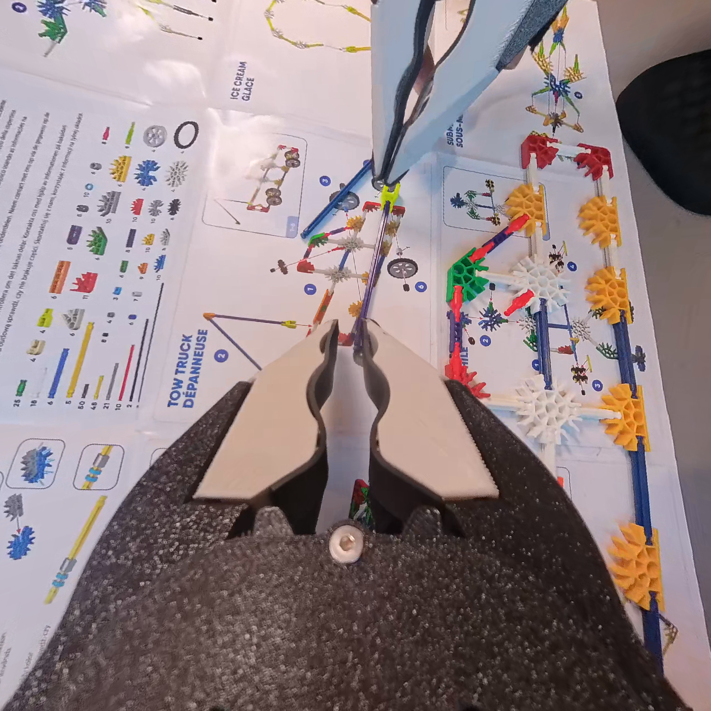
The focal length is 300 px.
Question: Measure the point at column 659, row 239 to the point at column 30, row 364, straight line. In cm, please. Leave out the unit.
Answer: 37.9

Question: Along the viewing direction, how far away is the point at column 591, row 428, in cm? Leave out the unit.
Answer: 17.1

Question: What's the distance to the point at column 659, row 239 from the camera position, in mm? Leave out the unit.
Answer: 208

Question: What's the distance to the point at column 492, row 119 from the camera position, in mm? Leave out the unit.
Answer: 212

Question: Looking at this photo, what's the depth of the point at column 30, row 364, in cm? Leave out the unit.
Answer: 13.9

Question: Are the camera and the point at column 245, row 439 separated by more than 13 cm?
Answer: Nope

